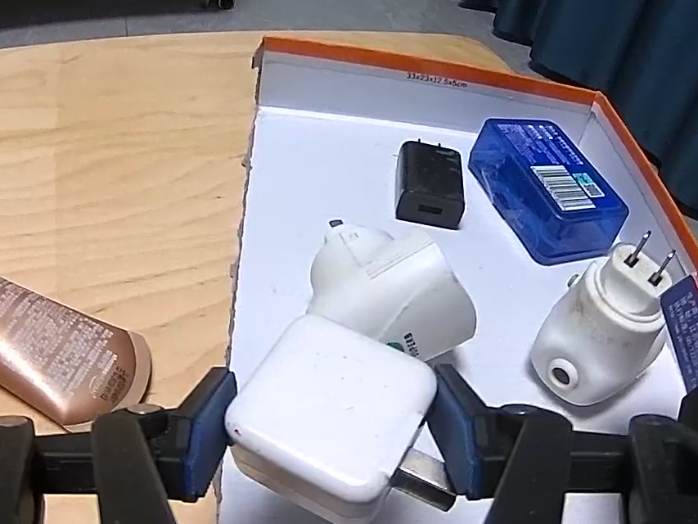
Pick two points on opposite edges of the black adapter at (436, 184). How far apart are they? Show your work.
Physical size ≈ 3.6 cm
Edge pixels: (395, 182), (463, 186)
Size in the image = √((463 − 395)² + (186 − 182)²) = 68 px
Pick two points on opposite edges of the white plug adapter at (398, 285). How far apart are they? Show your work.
Physical size ≈ 6.6 cm
Edge pixels: (318, 252), (475, 317)
Size in the image = √((475 − 318)² + (317 − 252)²) = 170 px
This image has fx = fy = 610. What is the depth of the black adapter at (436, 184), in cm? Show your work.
Distance = focal length × physical size ÷ size in the image = 610 × 3.6 ÷ 68 = 32.3 cm
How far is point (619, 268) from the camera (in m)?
0.217
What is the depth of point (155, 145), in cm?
33.7
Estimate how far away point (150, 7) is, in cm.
130.8
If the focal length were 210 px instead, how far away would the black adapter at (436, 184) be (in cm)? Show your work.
Distance = focal length × physical size ÷ size in the image = 210 × 3.6 ÷ 68 = 11.1 cm
